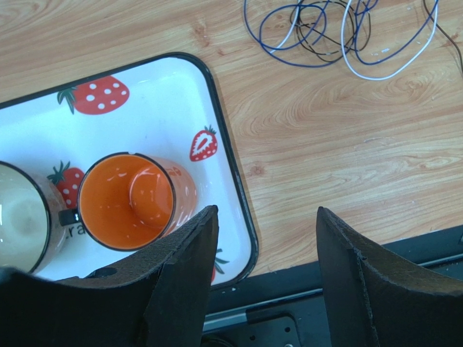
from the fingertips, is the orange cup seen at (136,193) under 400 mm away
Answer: Yes
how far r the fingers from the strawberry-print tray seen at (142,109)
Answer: 271 mm
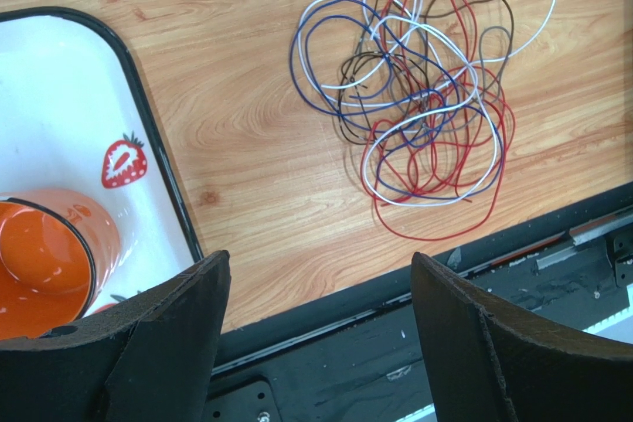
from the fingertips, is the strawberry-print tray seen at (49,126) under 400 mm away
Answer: Yes
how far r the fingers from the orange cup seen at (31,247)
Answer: 239 mm
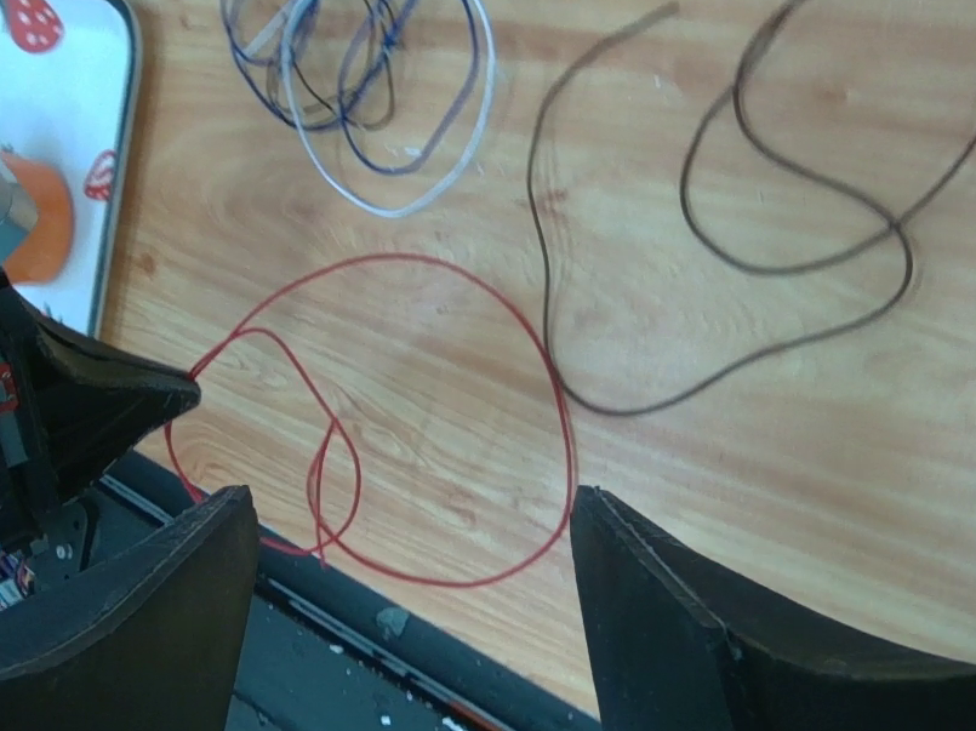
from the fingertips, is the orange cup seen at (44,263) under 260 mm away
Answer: No
